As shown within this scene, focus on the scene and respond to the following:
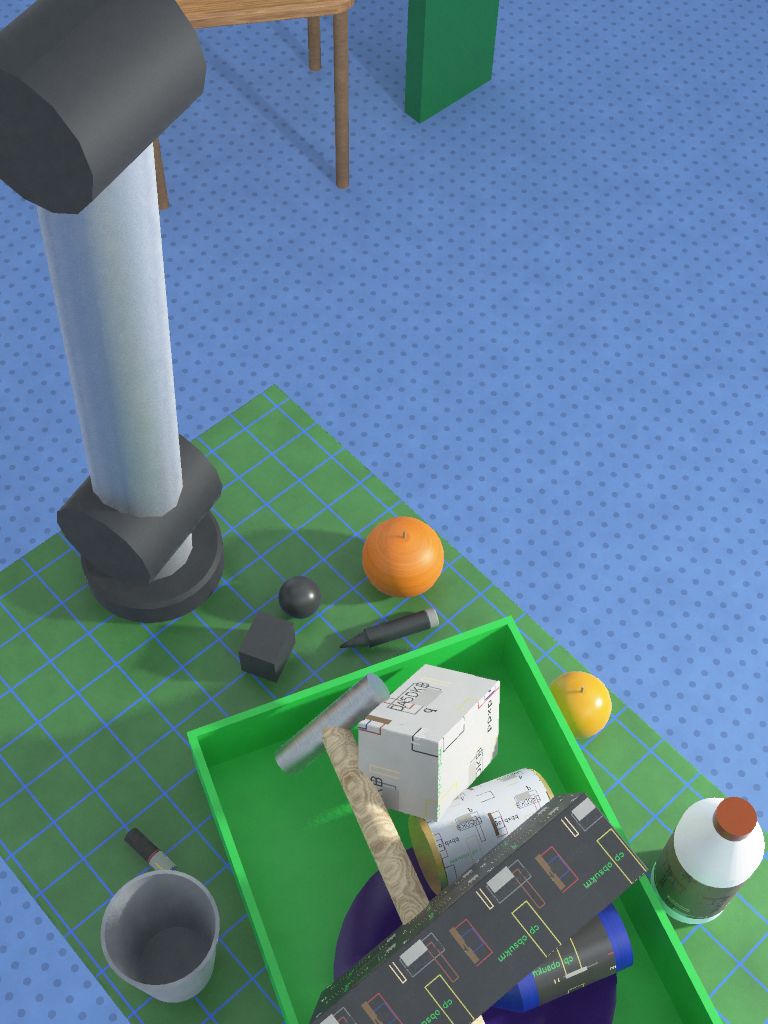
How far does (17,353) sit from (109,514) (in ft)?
4.995

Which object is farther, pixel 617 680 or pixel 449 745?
pixel 617 680

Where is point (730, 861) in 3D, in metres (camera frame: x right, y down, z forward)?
(0.261, 0.263, 1.002)

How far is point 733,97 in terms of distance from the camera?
9.782 feet

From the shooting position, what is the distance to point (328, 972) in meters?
1.079

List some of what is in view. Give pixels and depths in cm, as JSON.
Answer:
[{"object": "ball", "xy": [299, 597], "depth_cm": 122.6}, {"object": "box", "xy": [430, 740], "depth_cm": 102.8}]

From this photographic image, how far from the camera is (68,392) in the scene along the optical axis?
98.43 inches

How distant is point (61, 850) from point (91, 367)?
0.433m

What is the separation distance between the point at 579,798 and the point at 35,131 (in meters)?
0.535

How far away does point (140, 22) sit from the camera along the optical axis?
755mm

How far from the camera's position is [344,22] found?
246.1 cm

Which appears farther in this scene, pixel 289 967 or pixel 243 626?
pixel 243 626

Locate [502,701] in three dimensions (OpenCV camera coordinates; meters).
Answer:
(0.108, 0.172, 1.211)

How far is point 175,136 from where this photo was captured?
2883 mm

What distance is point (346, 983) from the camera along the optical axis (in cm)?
92.0

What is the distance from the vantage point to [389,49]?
10.013 ft

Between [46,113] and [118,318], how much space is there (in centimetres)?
20.5

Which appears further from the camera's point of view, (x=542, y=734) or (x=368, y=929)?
(x=542, y=734)
